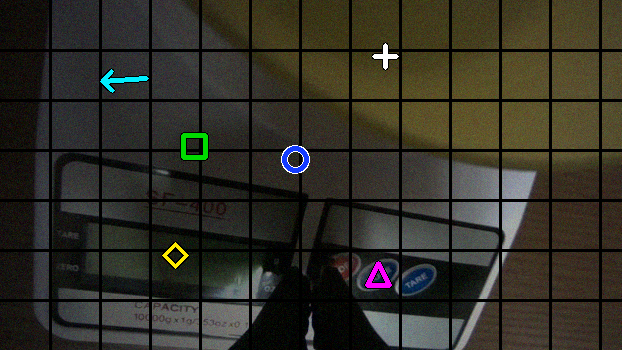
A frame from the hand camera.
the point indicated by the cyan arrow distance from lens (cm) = 8
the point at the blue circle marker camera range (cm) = 9
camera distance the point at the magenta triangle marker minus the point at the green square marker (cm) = 2
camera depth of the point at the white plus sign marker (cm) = 9
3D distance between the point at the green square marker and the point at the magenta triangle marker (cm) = 7
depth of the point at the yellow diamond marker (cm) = 9
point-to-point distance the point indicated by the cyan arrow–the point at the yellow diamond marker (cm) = 5
